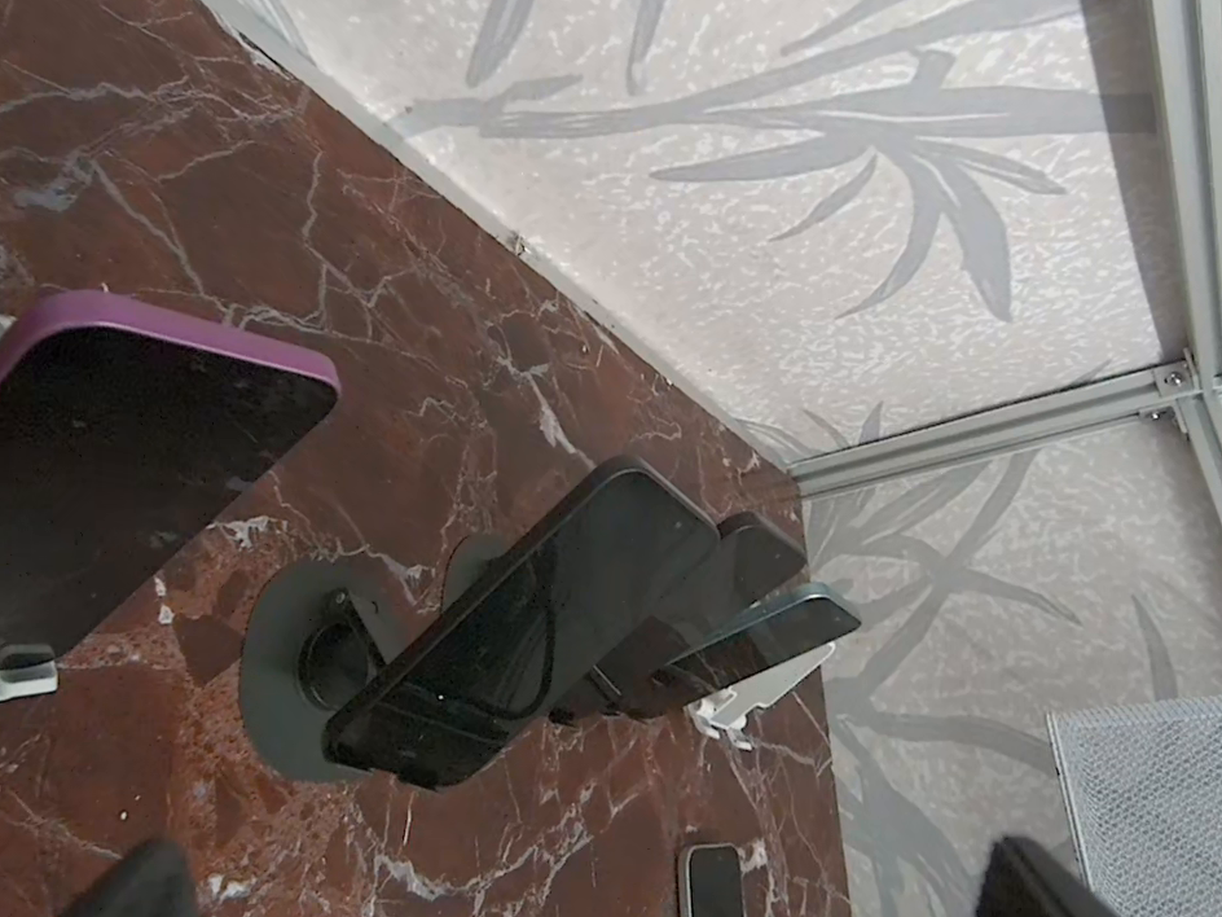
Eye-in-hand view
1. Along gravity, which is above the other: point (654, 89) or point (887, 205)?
point (887, 205)
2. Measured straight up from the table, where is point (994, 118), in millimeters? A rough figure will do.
283 mm
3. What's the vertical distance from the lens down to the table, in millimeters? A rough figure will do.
305 mm
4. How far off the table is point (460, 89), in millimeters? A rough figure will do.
34 mm
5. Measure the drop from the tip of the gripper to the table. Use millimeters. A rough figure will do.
243 mm
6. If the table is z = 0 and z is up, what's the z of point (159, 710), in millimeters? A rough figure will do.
0 mm
